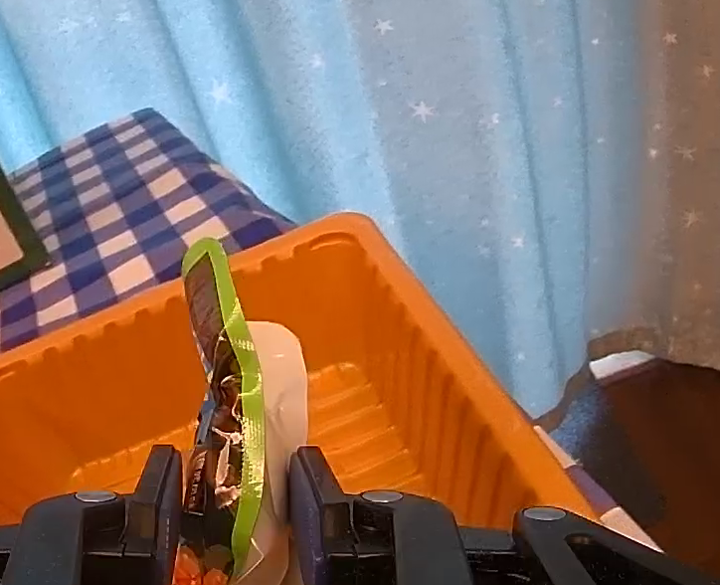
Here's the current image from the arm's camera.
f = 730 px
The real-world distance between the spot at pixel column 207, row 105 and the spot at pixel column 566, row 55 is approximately 0.457 metres.
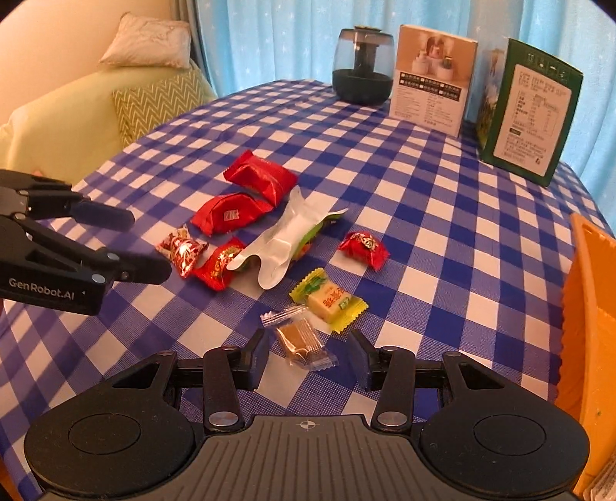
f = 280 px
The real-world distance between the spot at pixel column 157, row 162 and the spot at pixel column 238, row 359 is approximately 0.362 metres.
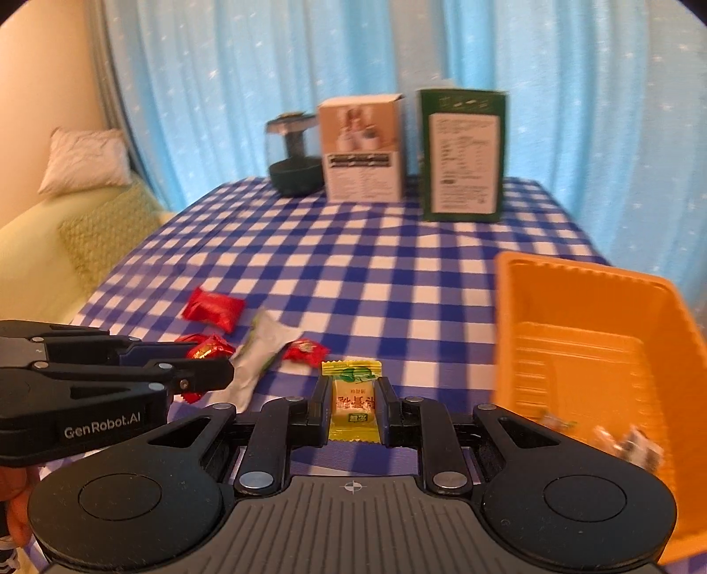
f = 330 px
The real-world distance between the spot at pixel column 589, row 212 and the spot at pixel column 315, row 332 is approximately 0.752 metres.
